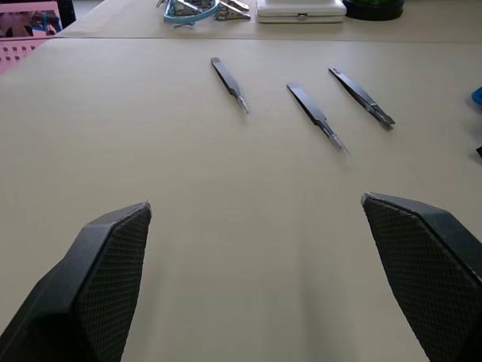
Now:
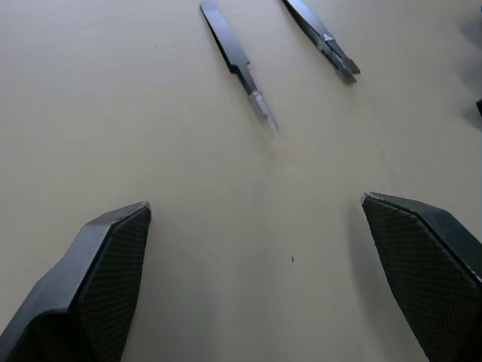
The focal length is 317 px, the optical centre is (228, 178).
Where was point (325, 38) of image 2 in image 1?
[371, 104]
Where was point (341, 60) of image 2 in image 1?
[383, 116]
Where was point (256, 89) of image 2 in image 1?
[333, 133]
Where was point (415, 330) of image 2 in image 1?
on the gripper
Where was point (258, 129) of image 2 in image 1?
[337, 155]
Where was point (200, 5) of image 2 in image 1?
[287, 85]
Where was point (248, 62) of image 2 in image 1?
[325, 118]
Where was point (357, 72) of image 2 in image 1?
[393, 123]
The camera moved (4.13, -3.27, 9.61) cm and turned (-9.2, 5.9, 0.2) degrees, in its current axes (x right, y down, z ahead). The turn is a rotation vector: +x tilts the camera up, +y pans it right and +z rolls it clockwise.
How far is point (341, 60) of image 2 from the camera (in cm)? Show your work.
Same point in image 1: (383, 116)
Lens distortion: small
Without the rotation = (383, 116) rotated by (9.2, -5.9, -0.2) degrees = (350, 65)
Disparity in x = 350 - 341 = 9 px, too small to triangulate
Depth ≈ 14.7 cm
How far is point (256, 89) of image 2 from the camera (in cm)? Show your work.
Same point in image 1: (333, 133)
Lens distortion: small
Without the rotation = (333, 133) rotated by (9.2, -5.9, -0.2) degrees = (301, 81)
Disparity in x = 301 - 256 = 45 px
Pixels from centre = 301 - 228 = 73 px
Depth = (focal length · move right - pixels from centre · move ahead) / disparity = (317 · 4.13 - 73 · 9.61) / 45 = (1309.21 - 701.53) / 45 = 607.68 / 45 = 13.5 cm
